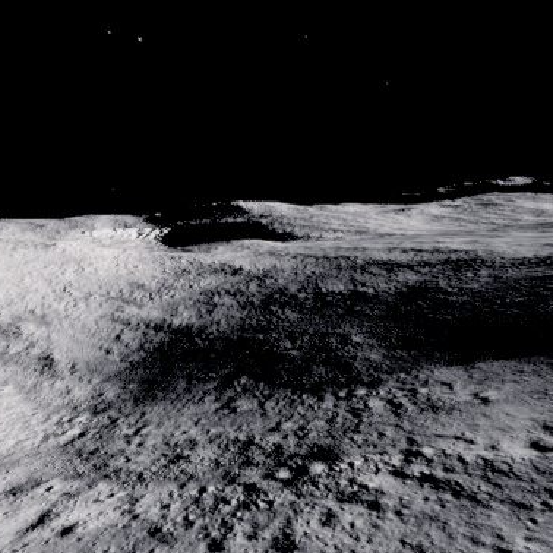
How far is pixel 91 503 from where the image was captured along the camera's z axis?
20.5m

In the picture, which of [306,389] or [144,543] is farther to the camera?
[306,389]

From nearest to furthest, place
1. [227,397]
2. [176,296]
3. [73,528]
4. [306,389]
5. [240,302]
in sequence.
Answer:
[73,528] → [306,389] → [227,397] → [240,302] → [176,296]

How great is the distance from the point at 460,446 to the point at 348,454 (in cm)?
480

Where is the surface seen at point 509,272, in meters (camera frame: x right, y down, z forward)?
(30.31, -0.37, 57.37)

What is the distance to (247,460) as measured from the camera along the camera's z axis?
22978mm

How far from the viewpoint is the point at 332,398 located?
31557 mm

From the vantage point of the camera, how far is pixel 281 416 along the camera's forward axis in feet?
98.9

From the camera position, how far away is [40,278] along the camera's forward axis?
78189mm

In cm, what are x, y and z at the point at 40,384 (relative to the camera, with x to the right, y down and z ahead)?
(-2283, 1047, 5026)

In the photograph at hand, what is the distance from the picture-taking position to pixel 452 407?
2389cm

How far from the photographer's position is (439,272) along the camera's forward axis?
67485 mm

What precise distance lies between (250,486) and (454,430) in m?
8.93

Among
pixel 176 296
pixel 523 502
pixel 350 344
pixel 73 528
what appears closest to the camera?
pixel 523 502

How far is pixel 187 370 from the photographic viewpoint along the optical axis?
159 ft

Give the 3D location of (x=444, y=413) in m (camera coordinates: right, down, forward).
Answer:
(8.56, 6.92, 23.29)

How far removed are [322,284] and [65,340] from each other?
3566 cm

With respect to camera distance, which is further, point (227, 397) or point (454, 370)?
point (227, 397)

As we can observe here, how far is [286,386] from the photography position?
3692 cm

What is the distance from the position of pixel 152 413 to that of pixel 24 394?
16.6 meters

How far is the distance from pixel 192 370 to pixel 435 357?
78.9 ft

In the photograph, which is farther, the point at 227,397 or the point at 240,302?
the point at 240,302

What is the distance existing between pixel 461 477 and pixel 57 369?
1894 inches
